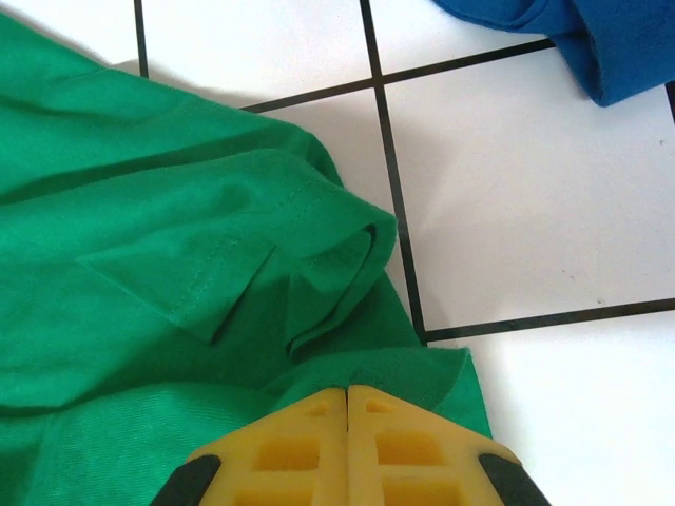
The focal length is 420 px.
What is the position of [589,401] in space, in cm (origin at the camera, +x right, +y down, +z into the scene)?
(8.6, 4.9, 14.0)

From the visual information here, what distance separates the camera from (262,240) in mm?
153

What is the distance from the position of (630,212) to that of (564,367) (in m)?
0.06

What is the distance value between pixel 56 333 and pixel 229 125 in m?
0.11

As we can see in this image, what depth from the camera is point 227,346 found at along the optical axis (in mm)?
155

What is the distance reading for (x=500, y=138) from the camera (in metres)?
0.15

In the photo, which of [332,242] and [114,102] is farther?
[114,102]

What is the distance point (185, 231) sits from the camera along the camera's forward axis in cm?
15.5

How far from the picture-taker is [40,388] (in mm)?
164

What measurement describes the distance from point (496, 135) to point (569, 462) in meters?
0.12

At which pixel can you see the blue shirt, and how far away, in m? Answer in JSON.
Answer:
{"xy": [591, 43], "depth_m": 0.135}

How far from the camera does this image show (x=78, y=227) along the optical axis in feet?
0.51

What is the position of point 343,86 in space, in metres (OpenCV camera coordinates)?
(0.002, -0.068, 0.166)

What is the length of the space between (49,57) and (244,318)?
14.7 centimetres

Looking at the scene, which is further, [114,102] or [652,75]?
[114,102]

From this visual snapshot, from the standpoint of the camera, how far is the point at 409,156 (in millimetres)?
158

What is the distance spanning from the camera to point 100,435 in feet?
0.49
